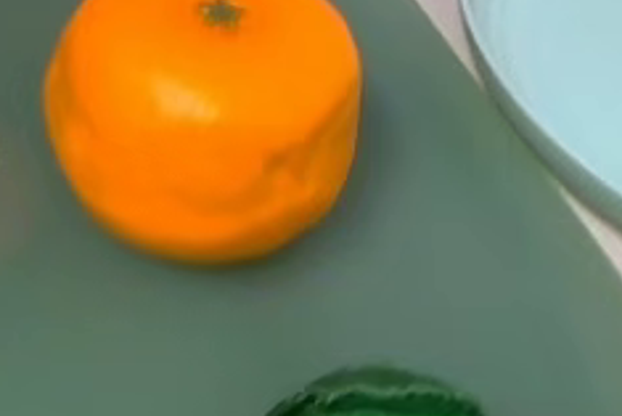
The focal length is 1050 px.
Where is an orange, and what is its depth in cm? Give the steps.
Location: (205, 75)
Opposite edges: (56, 55), (353, 154)
Apparent span = sqrt((353 - 56)^2 + (154 - 55)^2) = 313 px
Physical span ≈ 7.0 cm
Depth = focal length * physical span / apparent span = 1050 * 7.0 / 313 = 23.5 cm
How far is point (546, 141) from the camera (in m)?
0.290
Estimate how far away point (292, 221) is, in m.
0.229
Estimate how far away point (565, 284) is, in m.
0.268
